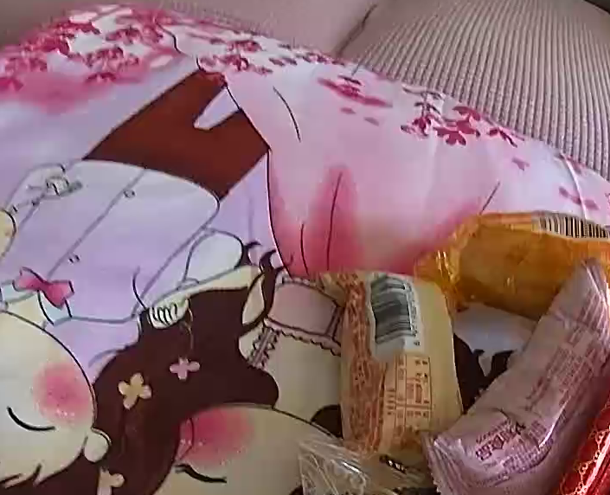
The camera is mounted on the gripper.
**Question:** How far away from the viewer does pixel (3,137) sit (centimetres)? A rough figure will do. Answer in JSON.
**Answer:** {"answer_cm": 26}

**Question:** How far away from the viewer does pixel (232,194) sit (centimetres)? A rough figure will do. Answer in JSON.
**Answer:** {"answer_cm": 25}

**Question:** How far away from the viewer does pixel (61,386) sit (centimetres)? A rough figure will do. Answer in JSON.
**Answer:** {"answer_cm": 18}

